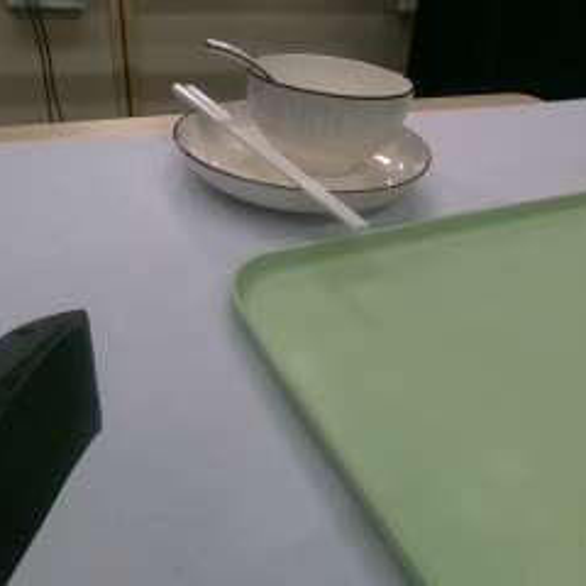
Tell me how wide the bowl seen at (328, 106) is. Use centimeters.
It's about 10.1 centimeters across.
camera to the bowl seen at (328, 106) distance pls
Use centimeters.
The camera is 32.2 centimeters from the bowl seen at (328, 106).
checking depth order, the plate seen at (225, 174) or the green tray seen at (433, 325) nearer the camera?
Closer: the green tray
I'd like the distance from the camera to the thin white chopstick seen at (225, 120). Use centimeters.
It's roughly 37.1 centimeters from the lens.
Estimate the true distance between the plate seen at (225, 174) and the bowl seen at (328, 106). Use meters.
Approximately 0.076 meters.
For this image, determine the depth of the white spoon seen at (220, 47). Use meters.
Looks like 0.336 meters.
